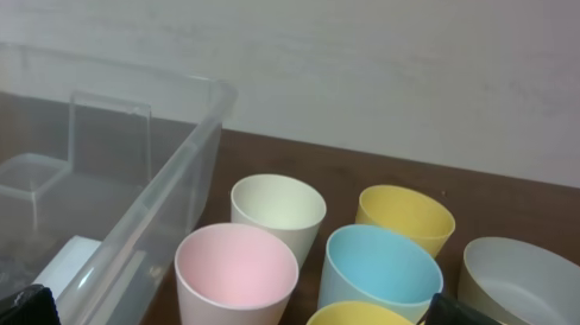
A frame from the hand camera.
1. Which side of the pink cup seen at (237, 271) would I tap, left or right as seen in the image, to move it closer to the yellow cup seen at (398, 210)?
A) left B) right
A
2. Printing this photo line by line beginning at the top, would the pink cup seen at (237, 271) start printing later than the yellow cup seen at (398, 210)?
A) yes B) no
A
3. To reach the white bowl seen at (522, 285) from the image centre, should the gripper move towards or away from the image's left edge?
A) away from B) towards
A
4. If the gripper pulled the yellow cup seen at (398, 210) sideways toward itself, which way would the yellow cup seen at (398, 210) slide, right or left, from the camera's view?
A) right B) left
B
5. Discarding the one that sits higher in the picture, which of the yellow cup seen at (398, 210) or the pink cup seen at (237, 271) is kept?
A) the yellow cup B) the pink cup
B
